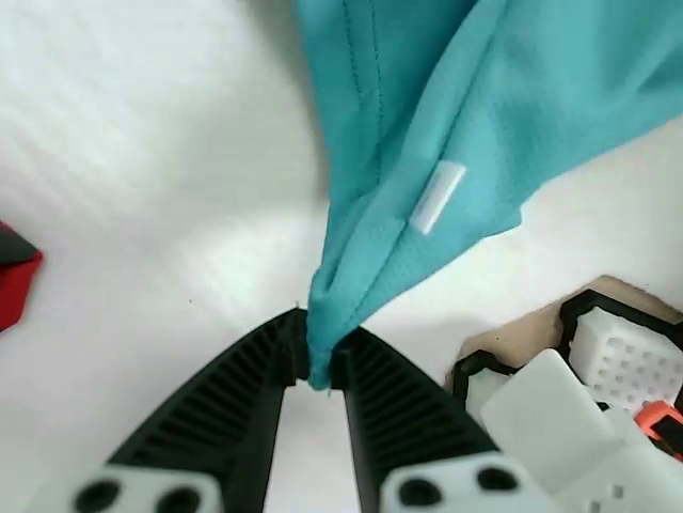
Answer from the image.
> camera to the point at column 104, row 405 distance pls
205mm.
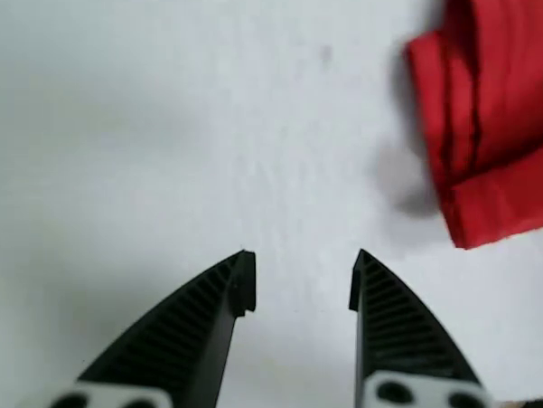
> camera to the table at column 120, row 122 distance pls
182mm.
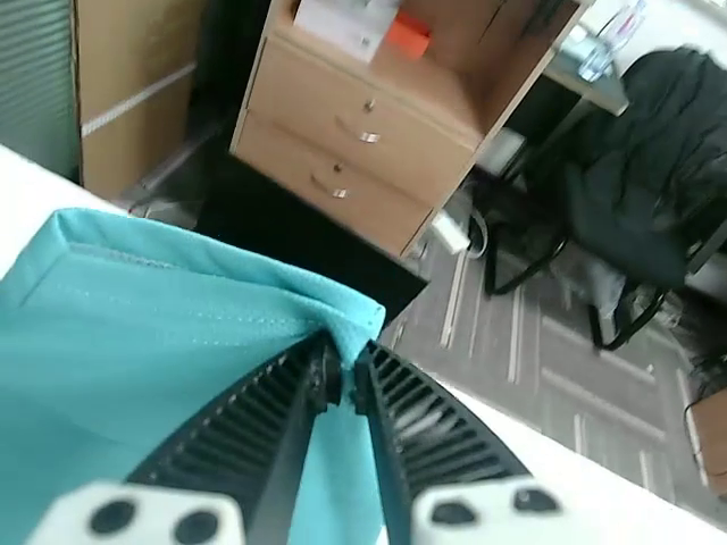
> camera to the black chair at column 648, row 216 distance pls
1679mm.
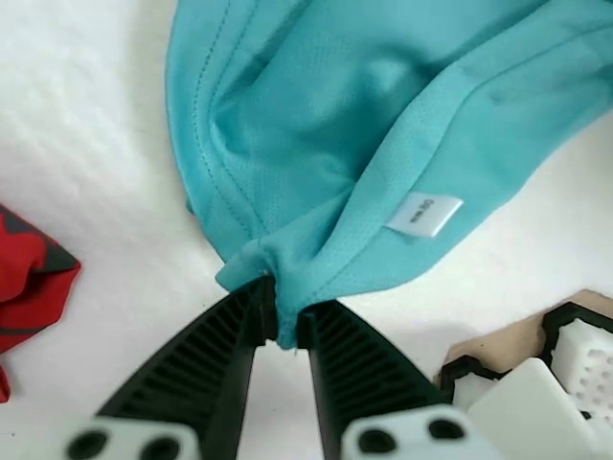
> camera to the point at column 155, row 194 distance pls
160mm.
